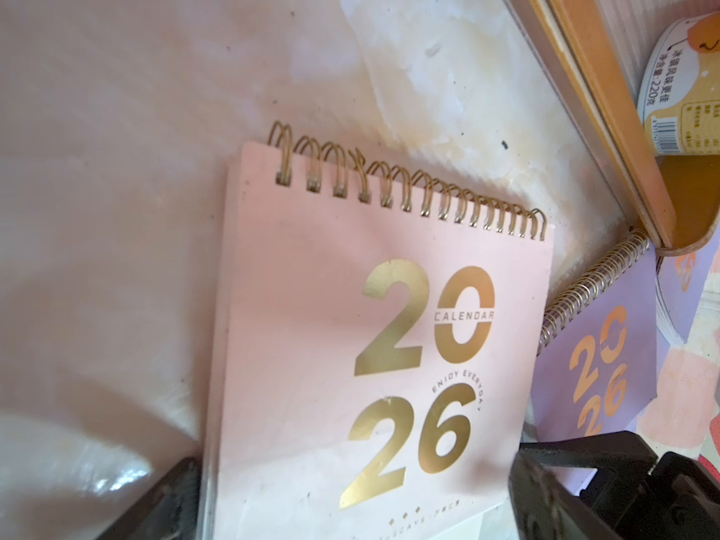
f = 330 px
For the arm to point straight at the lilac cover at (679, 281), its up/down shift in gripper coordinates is 4.1 centimetres down.
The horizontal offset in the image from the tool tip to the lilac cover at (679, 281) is 28.7 centimetres to the right.
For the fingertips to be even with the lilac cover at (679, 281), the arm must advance 19.4 centimetres.
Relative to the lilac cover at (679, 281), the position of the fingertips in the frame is lower.
